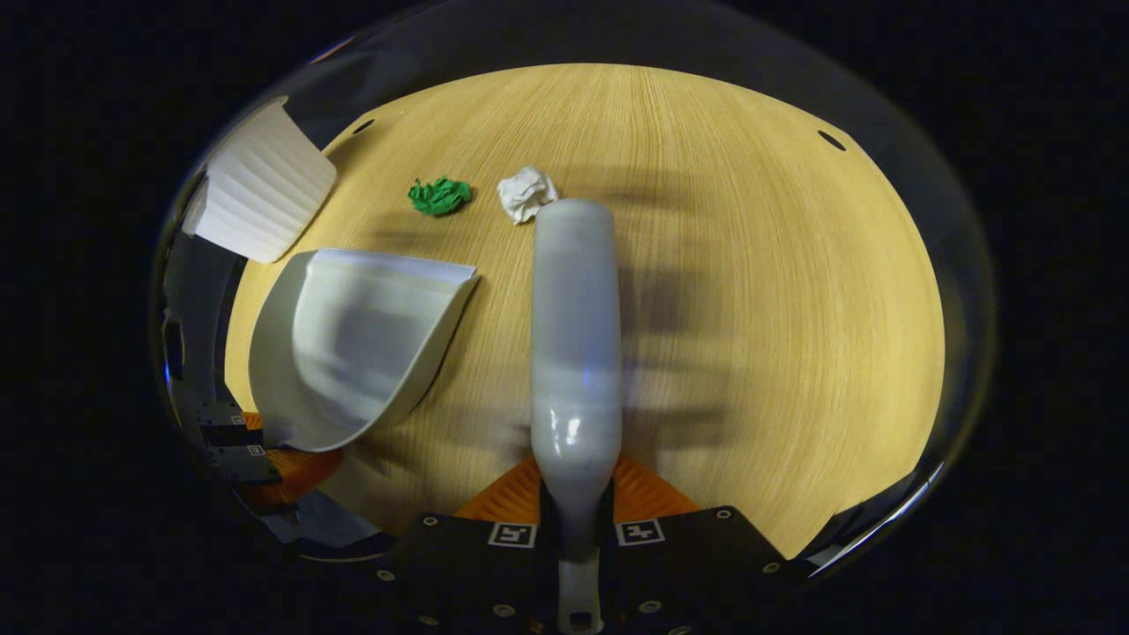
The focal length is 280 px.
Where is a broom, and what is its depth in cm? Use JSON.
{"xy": [573, 335], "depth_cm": 10.6}
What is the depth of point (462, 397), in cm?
15.5
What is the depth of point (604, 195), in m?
0.180
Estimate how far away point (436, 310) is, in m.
0.172
